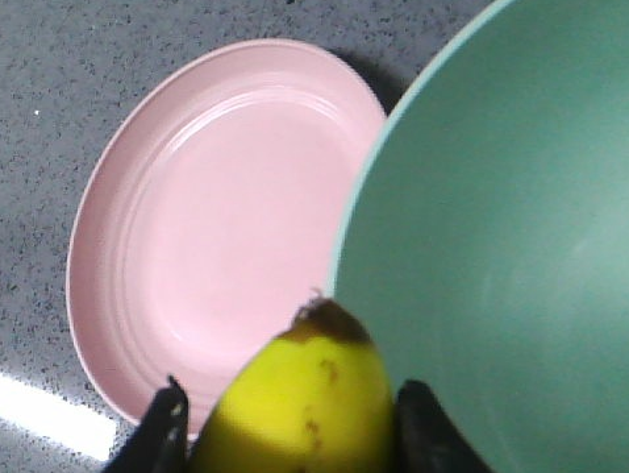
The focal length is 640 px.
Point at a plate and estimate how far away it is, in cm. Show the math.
Location: (212, 208)
Endpoints: (82, 367), (344, 64)
Span in the image = sqrt((344 - 82)^2 + (367 - 64)^2) = 401 px
Physical span: about 19.4 cm
Distance = focal length * physical span / span in the image = 640 * 19.4 / 401 = 31.0 cm
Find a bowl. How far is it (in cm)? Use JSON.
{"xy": [509, 248], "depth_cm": 22.2}
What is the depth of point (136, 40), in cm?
43.2
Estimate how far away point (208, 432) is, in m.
0.10
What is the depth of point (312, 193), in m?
0.30
